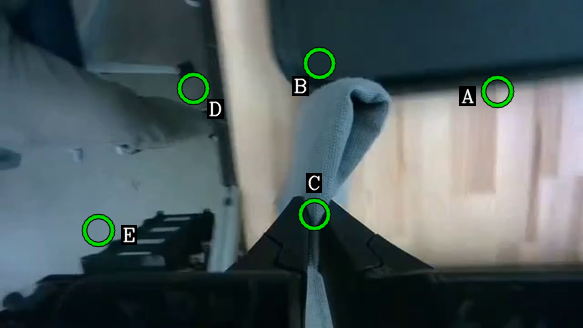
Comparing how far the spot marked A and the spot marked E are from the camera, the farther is the spot marked E.
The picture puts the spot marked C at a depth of 9 cm.
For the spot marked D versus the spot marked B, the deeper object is the spot marked D.
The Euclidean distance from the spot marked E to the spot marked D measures 72 cm.
